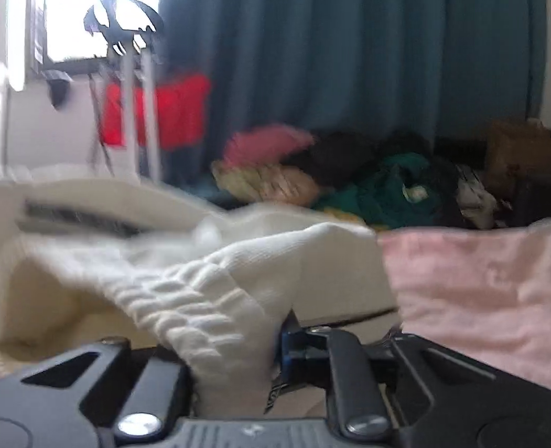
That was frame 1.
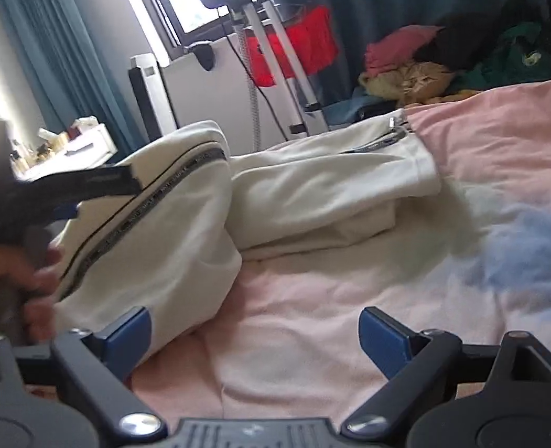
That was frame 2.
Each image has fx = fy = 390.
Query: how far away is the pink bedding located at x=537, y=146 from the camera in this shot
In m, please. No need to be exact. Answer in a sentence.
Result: The pink bedding located at x=537, y=146 lies at roughly 0.4m from the camera.
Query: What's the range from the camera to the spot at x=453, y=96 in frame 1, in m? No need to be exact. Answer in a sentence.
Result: Seen from the camera, the spot at x=453, y=96 in frame 1 lies at a depth of 1.5m.
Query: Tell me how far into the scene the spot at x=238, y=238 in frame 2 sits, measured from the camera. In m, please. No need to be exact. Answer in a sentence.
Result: The distance from the camera to the spot at x=238, y=238 in frame 2 is 0.4m.
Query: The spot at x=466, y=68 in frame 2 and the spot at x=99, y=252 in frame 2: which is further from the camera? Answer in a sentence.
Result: Depth comparison of the spot at x=466, y=68 in frame 2 and the spot at x=99, y=252 in frame 2: the farther is the spot at x=466, y=68 in frame 2.
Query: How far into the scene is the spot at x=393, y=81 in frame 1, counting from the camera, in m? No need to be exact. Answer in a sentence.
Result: The spot at x=393, y=81 in frame 1 sits 1.4m from the camera.
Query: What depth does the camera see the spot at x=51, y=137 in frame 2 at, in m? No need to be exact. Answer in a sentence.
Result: The range from the camera to the spot at x=51, y=137 in frame 2 is 1.6m.
